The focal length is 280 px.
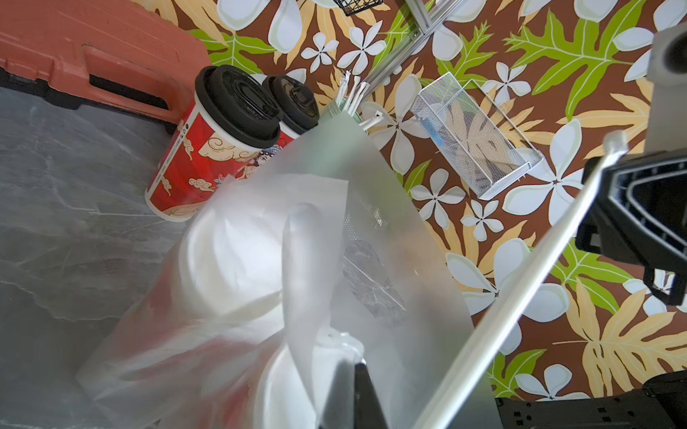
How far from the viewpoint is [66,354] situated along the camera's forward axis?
8.92 inches

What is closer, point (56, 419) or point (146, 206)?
point (56, 419)

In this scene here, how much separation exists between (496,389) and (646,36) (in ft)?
2.548

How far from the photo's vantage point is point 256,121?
268mm

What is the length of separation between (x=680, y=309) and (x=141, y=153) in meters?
0.940

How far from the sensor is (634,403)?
0.355m

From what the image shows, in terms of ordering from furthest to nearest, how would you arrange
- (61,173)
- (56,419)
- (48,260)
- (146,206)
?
(146,206) → (61,173) → (48,260) → (56,419)

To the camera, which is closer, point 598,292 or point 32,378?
point 32,378

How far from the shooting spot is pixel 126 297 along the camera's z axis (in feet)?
0.908

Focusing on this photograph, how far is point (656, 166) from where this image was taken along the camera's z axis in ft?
0.458

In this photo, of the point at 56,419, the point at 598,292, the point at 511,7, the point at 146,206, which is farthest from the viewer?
the point at 511,7

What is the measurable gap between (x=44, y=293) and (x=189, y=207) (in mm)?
141

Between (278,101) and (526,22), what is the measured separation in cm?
65.8

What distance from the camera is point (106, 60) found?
33.8 centimetres

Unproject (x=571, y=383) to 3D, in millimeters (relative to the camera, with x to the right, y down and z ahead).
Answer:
(506, 352, 596)

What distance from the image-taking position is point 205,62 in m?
0.483

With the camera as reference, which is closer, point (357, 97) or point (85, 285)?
point (85, 285)

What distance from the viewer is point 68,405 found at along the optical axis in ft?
0.698

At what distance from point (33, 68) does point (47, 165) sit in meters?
0.089

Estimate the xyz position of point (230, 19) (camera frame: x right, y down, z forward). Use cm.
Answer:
(-21.1, -34.1, 53.8)

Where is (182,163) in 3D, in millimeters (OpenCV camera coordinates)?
(-167, -49, 294)

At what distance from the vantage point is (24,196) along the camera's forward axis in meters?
0.260

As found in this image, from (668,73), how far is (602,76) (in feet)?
1.817
